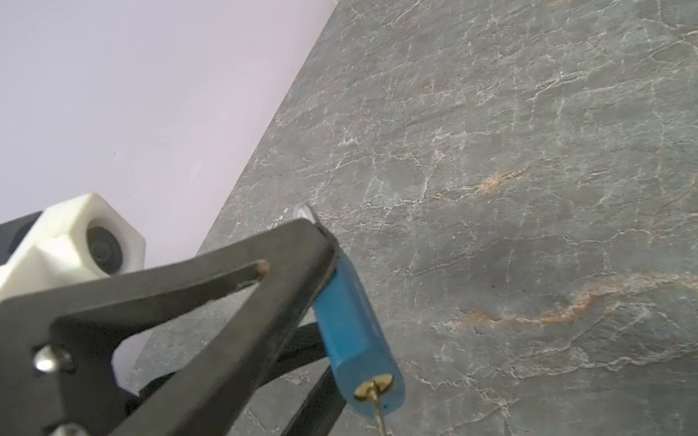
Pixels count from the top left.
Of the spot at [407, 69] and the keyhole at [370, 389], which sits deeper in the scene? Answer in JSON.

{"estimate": "spot at [407, 69]"}

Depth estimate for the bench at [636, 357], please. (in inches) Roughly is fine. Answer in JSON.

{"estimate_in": 7}

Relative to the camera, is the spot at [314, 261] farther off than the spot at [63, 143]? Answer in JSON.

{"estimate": false}

